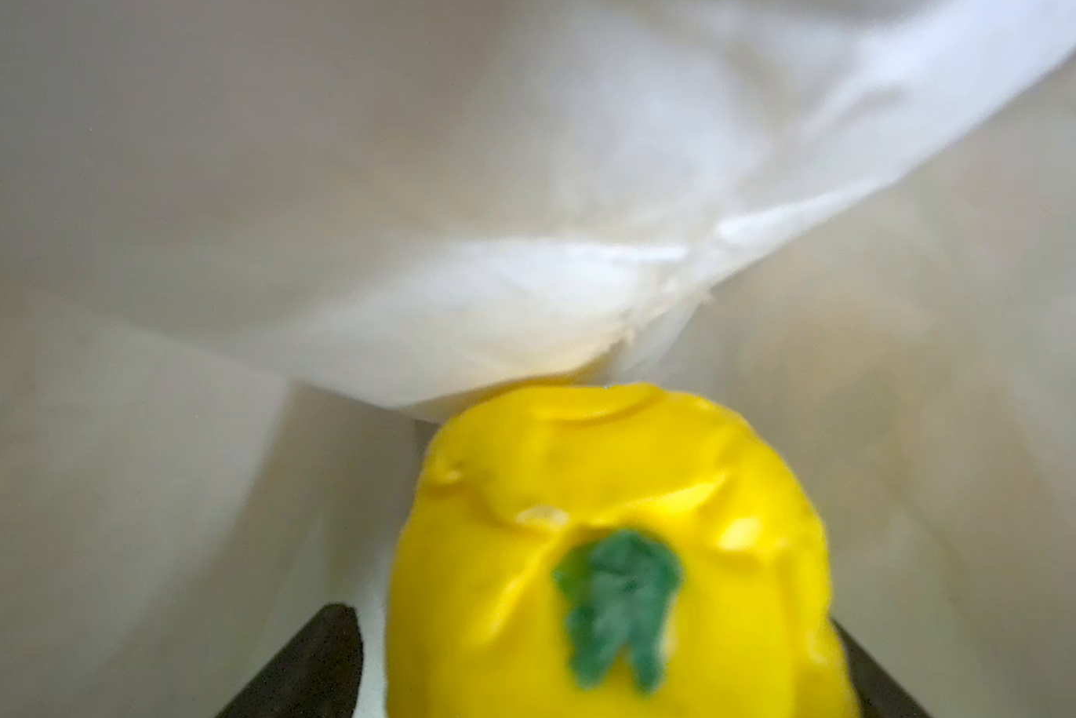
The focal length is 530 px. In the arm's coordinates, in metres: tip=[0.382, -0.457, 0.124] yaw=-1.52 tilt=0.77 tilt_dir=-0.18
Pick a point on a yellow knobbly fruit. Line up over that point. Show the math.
Yellow knobbly fruit: at (619, 661)
Where the gripper would land: (564, 642)
Offset right in the picture: about -0.004 m
Offset up in the picture: about 0.008 m (measured parallel to the ground, though from here the point appears below the landing spot)
Picture right, in the arm's axes = (cos(yaw), sin(yaw)) = (cos(-1.52), sin(-1.52)) = (0.051, -0.999)
Picture up, in the arm's axes = (-sin(yaw), cos(yaw)) = (0.999, 0.051)
Move = offset right * picture right + offset up * picture up = -0.004 * (0.051, -0.999) + 0.008 * (0.999, 0.051) = (0.008, 0.004) m
Goal = tip + move = (0.382, -0.457) + (0.008, 0.004) = (0.390, -0.453) m
Length of the move = sqrt(0.008^2 + 0.004^2) = 0.009 m
Lined up to begin with (within 0.02 m)? 0.009 < 0.02, so yes
